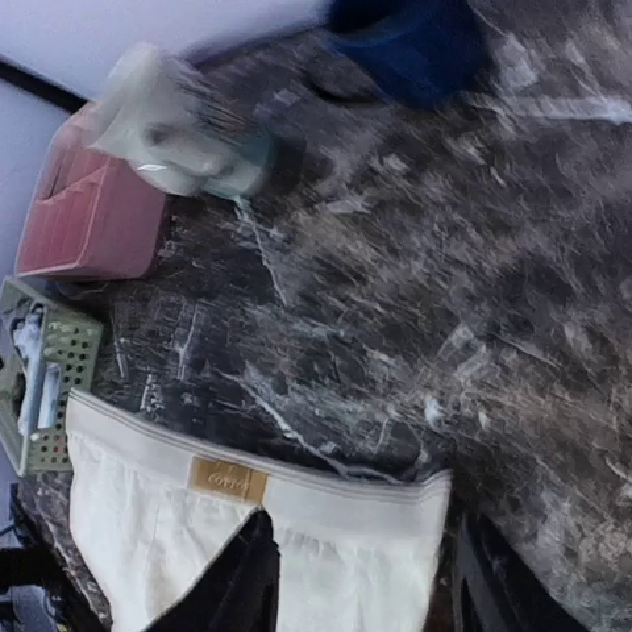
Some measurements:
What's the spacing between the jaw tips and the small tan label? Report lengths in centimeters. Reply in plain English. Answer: It's 22 centimeters.
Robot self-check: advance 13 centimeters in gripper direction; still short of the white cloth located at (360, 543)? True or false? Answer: False.
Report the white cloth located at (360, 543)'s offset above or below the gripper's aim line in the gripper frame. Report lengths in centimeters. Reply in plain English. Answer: The gripper should go 13 centimeters down.
